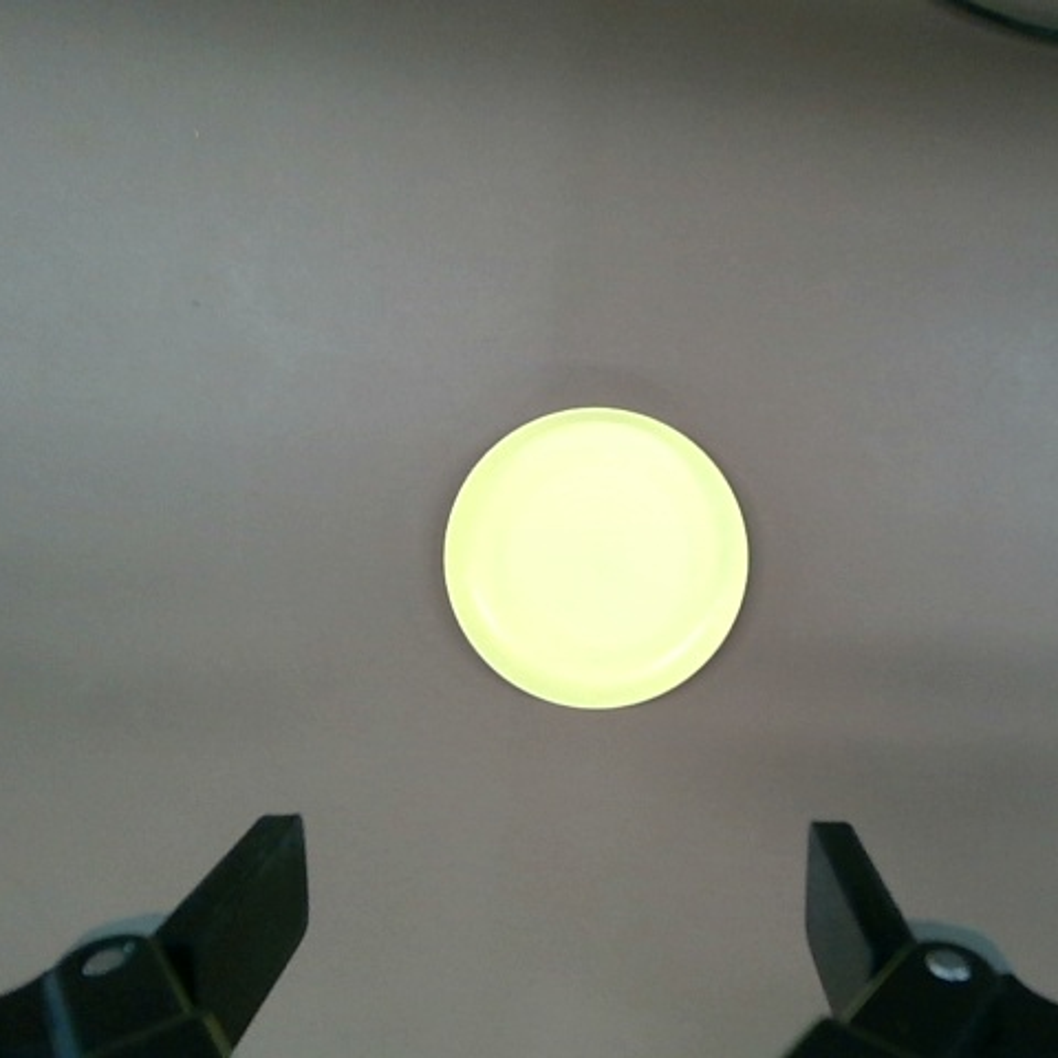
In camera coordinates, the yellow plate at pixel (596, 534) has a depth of 53 centimeters.
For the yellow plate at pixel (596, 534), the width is 18 centimeters.
